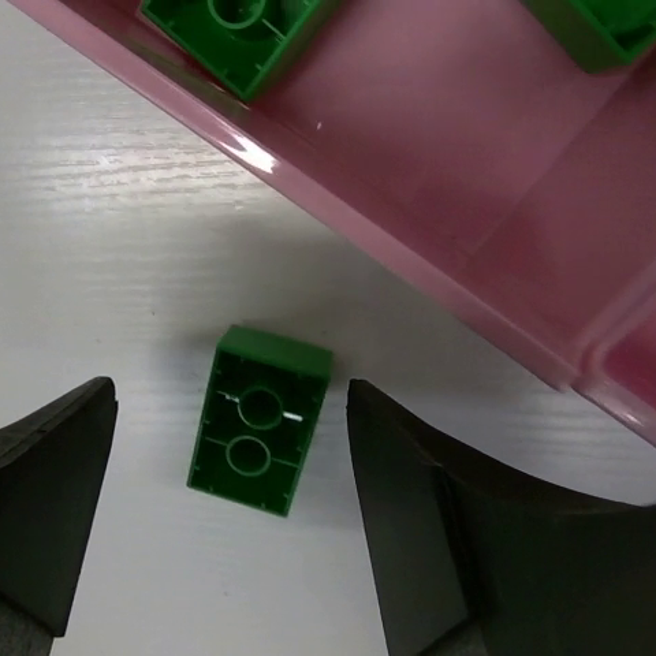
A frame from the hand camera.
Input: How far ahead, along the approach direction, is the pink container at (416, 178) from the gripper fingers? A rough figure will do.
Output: 0.04 meters.
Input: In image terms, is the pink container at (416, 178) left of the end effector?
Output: No.
